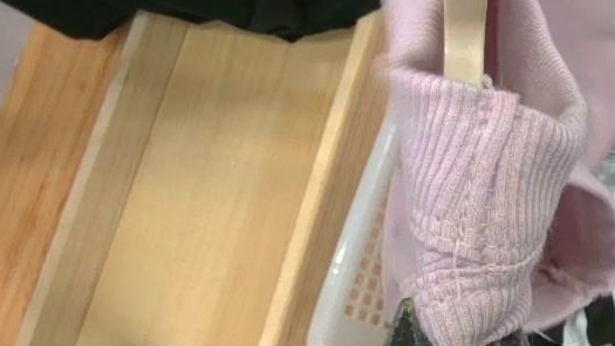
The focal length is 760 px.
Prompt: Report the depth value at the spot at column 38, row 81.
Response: Around 83.8 cm.

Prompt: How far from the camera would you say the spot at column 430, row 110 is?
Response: Around 11.8 cm.

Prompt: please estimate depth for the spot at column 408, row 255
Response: Around 12.4 cm.

